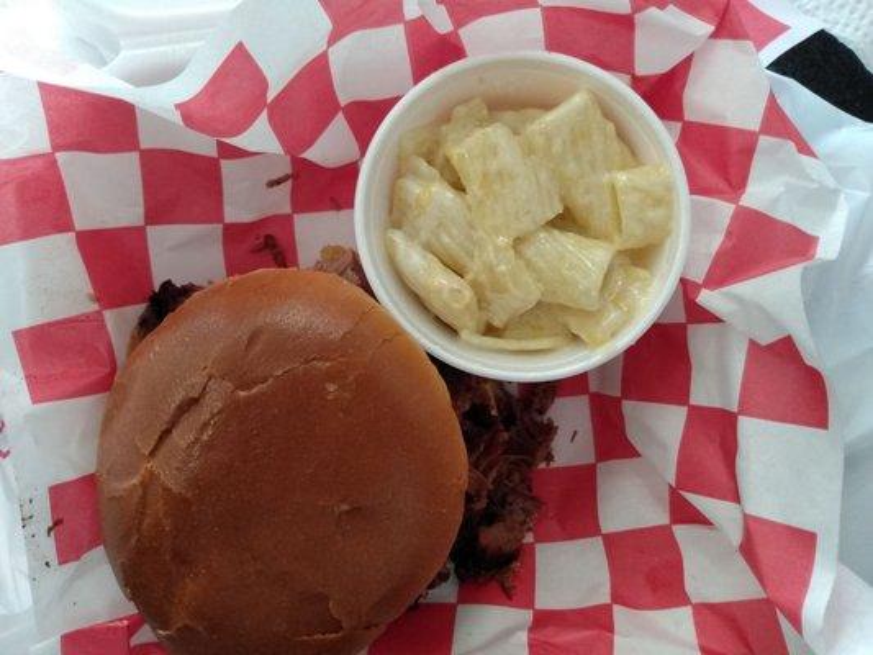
measured depth of the paper souffle cup at [508, 95] (cm) = 44
d(the surface at [49, 398], the paper souffle cup at [508, 95]) (cm) = 14
depth at the surface at [49, 398] (cm) = 43
the surface at [326, 433] depth (cm) = 40
Euclidean the surface at [326, 433]–the surface at [130, 230] (cm) = 9
